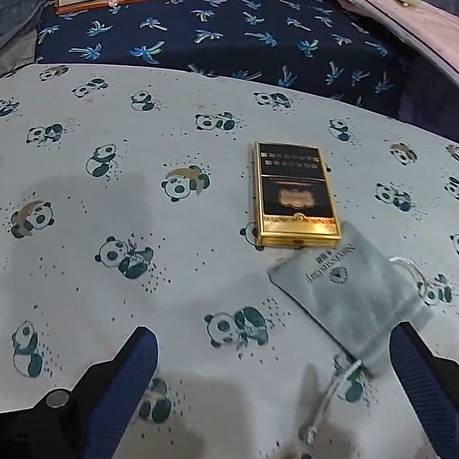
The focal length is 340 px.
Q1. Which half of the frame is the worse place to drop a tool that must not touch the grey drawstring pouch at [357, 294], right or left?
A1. Right.

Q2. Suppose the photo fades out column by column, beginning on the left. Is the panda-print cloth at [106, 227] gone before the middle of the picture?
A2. Yes.

